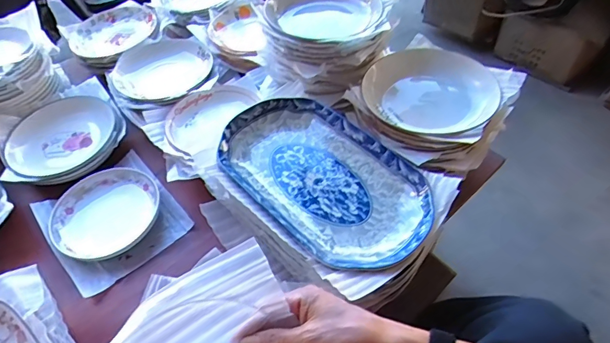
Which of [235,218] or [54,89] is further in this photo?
[54,89]

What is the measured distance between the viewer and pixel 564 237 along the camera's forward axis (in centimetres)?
128.4

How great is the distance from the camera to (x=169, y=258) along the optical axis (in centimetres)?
65.2

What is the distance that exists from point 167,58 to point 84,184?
0.302m

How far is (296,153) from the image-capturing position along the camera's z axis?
58.7cm

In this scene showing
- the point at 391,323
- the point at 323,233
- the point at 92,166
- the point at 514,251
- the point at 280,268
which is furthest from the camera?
the point at 514,251

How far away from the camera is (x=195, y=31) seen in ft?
2.941

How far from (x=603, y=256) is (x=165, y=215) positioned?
1.169 meters

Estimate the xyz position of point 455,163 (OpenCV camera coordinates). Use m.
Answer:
(0.212, -0.011, 0.571)

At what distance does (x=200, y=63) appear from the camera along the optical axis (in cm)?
83.2

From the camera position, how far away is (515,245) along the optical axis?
1251 mm

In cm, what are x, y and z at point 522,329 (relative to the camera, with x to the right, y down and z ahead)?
(20.7, 15.0, 38.7)

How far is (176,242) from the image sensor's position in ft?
2.173

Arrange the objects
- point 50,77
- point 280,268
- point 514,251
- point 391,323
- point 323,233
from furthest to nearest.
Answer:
point 514,251 > point 50,77 > point 280,268 > point 323,233 > point 391,323

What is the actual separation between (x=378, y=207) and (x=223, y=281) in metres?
0.237

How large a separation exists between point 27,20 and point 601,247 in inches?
59.56

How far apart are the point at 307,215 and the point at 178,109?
1.263ft

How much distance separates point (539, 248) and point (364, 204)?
0.965 metres

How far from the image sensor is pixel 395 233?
1.621 feet

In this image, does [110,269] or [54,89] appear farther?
[54,89]

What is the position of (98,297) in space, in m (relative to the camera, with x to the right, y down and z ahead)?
(-0.316, 0.192, 0.622)

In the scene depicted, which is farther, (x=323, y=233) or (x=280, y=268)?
(x=280, y=268)

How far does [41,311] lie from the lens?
0.514 m
